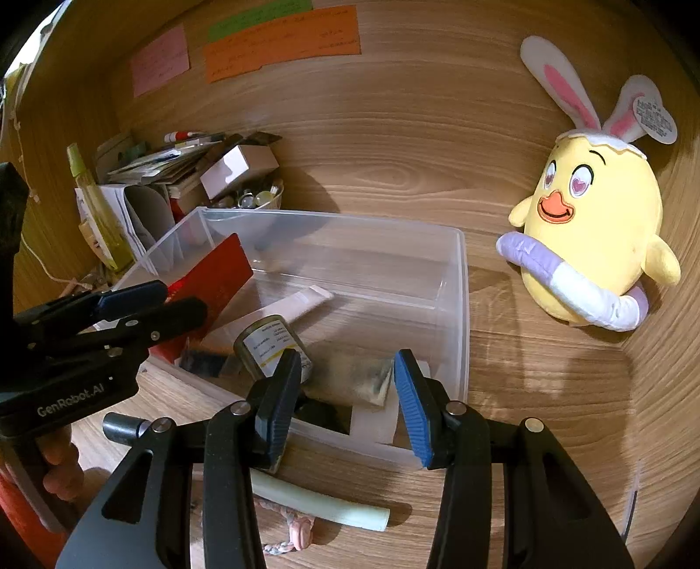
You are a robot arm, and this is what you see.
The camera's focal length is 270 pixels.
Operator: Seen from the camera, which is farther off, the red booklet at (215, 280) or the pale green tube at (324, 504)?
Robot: It's the red booklet.
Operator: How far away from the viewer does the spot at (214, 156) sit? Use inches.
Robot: The spot at (214, 156) sits about 10.0in away.
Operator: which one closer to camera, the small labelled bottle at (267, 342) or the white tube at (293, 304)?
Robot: The small labelled bottle sits closer.
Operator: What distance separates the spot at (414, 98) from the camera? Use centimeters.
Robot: That's 22.6cm.
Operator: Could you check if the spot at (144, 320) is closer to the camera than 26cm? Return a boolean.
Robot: true
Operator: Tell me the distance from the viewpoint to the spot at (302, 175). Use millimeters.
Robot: Its depth is about 327mm.
